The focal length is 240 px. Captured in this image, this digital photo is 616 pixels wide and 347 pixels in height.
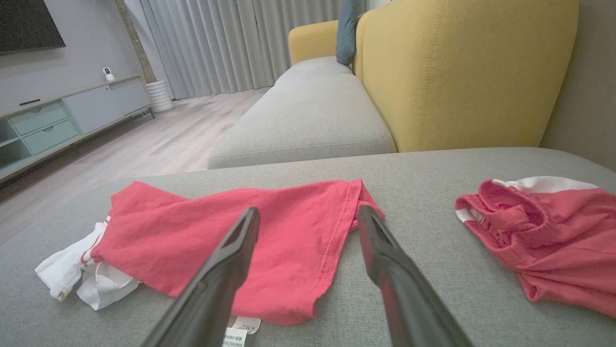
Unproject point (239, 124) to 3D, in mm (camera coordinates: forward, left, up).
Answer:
(874, 241, 173)

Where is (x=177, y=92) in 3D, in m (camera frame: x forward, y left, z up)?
(3.913, 2.066, 1.276)

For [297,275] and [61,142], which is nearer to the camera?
[297,275]

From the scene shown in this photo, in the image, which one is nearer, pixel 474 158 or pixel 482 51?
pixel 474 158

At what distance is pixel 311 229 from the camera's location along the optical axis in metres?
0.274

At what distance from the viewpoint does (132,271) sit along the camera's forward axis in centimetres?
24.9

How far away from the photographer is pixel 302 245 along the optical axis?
0.260 m

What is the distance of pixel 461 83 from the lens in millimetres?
510

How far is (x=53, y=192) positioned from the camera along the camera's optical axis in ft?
4.882

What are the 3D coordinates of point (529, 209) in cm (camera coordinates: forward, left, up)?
(22.6, -21.1, -3.4)

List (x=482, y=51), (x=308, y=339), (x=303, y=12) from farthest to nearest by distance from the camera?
(x=303, y=12)
(x=482, y=51)
(x=308, y=339)

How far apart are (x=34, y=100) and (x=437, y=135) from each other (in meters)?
2.823

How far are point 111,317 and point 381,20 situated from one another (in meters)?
1.099

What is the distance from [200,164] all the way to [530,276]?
1591 millimetres

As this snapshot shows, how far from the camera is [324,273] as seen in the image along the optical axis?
0.775 feet

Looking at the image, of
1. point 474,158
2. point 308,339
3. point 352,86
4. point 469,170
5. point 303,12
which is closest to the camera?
point 308,339

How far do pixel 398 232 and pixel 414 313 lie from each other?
0.235m

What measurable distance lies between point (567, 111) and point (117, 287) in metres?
0.827

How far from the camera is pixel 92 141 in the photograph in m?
2.462

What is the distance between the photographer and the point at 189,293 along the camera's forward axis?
0.063m

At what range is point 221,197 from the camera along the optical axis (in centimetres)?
29.4

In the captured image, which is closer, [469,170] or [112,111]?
[469,170]

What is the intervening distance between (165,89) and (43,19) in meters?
1.295
